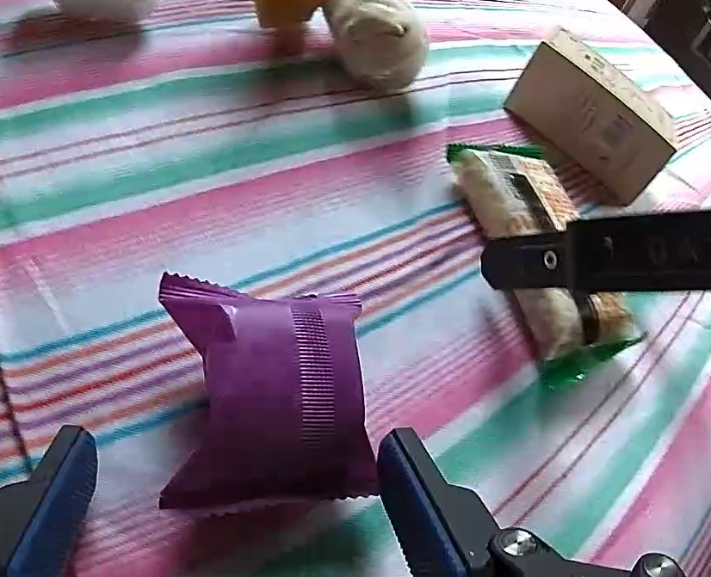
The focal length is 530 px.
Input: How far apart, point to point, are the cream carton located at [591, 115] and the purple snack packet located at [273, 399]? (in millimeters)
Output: 250 mm
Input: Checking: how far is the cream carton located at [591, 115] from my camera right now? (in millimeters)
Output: 266 mm
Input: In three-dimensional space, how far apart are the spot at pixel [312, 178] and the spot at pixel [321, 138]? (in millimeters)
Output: 26 mm
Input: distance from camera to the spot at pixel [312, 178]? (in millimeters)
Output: 200 mm
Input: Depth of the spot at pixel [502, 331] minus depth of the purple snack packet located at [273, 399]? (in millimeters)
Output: 83 mm
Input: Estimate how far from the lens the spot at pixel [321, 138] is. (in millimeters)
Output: 217 mm
